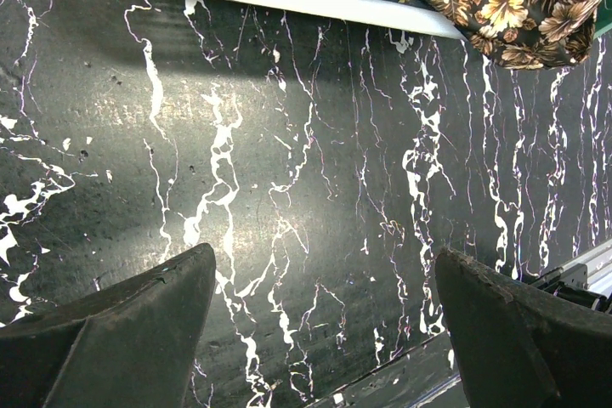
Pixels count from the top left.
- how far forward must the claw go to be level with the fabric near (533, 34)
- Estimated 141 millimetres.
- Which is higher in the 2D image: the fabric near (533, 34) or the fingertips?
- In the 2D image, the fabric near (533, 34) appears higher than the fingertips.
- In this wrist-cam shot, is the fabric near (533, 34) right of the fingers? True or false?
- true
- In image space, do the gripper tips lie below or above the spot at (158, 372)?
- The gripper tips appear above the spot at (158, 372) in the image.
